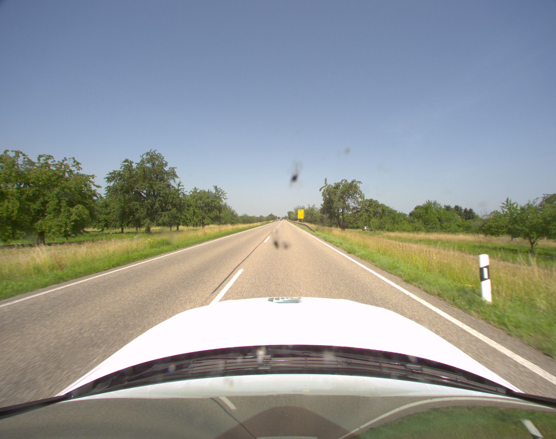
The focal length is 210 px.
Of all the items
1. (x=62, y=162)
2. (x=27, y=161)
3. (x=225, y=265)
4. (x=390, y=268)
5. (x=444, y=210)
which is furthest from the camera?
(x=444, y=210)

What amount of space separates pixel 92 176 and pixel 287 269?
21.2 meters

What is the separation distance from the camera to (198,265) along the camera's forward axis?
6.92 meters

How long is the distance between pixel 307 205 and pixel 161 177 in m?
42.7

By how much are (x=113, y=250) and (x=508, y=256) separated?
2687 cm

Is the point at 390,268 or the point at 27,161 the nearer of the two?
the point at 390,268

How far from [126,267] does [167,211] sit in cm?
2605

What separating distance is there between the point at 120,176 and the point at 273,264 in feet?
91.6

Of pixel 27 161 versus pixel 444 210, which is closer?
pixel 27 161

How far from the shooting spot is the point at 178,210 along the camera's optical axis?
32.0m

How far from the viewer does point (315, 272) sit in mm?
5952

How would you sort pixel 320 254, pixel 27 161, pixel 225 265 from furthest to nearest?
pixel 27 161 > pixel 320 254 > pixel 225 265

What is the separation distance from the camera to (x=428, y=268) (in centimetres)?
710

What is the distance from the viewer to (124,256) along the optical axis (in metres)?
8.52

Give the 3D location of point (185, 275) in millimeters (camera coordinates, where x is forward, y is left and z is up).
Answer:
(5651, 2610, -1548)

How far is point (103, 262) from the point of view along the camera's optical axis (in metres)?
7.56

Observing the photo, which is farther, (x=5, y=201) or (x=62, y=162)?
(x=62, y=162)

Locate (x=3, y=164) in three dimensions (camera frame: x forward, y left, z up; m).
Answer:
(14.46, 19.35, 3.70)

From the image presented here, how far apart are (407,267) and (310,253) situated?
3.73 m

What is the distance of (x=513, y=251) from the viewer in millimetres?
18464

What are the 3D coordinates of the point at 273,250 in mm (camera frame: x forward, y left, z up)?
(9971, 394, -1549)

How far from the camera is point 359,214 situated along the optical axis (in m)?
27.5

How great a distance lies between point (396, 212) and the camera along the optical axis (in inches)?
2775
